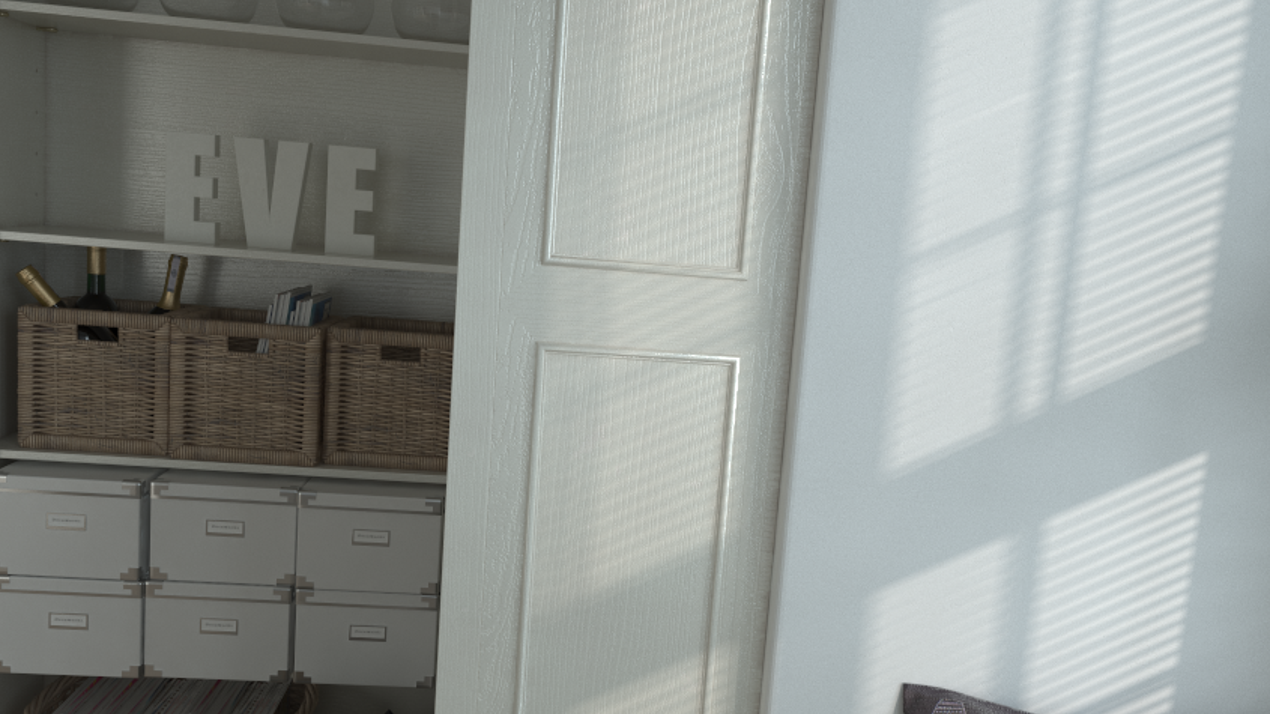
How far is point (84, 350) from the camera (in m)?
2.540
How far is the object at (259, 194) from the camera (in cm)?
257.9
